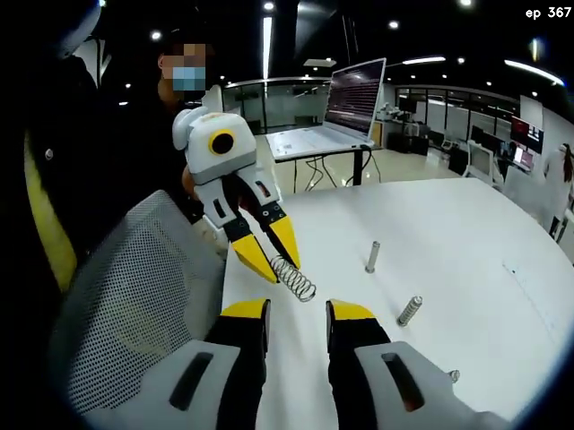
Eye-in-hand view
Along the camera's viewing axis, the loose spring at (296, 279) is 14.5 centimeters out.
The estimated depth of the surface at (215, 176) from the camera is 19.0 centimeters.
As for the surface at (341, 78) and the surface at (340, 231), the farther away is the surface at (341, 78).
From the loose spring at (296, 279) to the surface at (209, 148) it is 14.4 centimeters.
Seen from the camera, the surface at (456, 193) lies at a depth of 50.9 centimeters.
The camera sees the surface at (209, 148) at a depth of 16.1 centimeters.
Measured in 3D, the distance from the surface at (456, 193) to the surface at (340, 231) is 53.6 centimeters.
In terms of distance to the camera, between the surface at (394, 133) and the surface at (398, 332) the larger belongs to the surface at (394, 133).
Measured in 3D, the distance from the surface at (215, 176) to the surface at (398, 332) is 29.6 centimeters.
